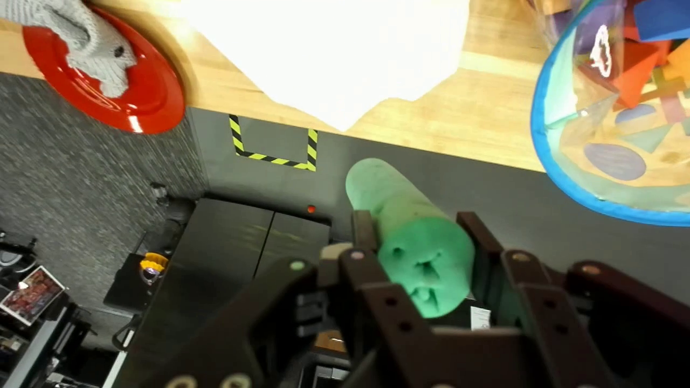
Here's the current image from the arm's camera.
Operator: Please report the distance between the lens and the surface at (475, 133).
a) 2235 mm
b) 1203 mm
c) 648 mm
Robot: c
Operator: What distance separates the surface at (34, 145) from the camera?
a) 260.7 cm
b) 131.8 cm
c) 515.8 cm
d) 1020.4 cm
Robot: a
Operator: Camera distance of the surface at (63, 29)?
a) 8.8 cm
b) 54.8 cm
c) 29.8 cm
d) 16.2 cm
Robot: b
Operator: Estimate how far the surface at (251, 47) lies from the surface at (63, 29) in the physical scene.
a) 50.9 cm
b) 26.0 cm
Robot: b
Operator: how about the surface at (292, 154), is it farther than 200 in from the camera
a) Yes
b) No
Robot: b
